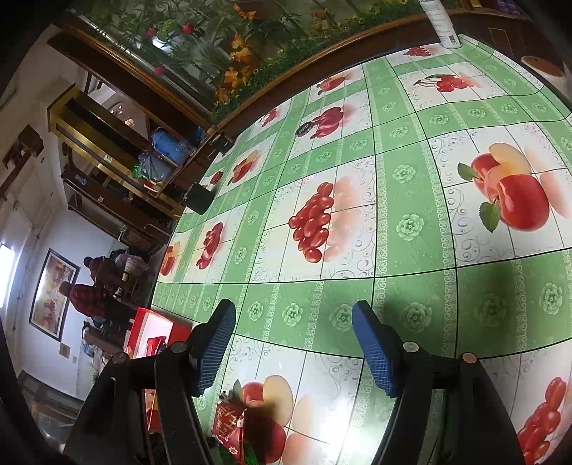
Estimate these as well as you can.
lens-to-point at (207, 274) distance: 31.3 cm
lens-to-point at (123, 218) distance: 297.0 cm
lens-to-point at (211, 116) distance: 128.2 cm
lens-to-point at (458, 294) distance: 10.5 cm
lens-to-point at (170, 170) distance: 163.0 cm
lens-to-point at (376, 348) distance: 8.0 cm
